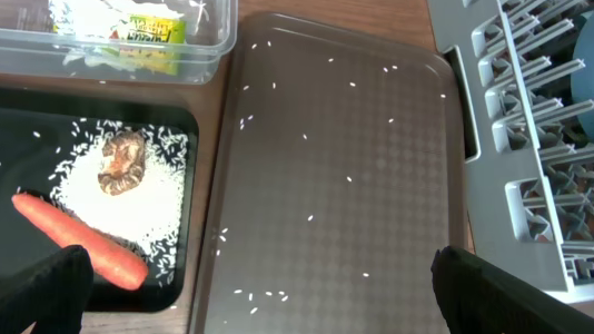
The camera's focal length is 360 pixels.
I need to know whether the small brown food chunk at pixel (120, 176) is less than 400 millimeters from the hand's fingertips. (yes/no)

Yes

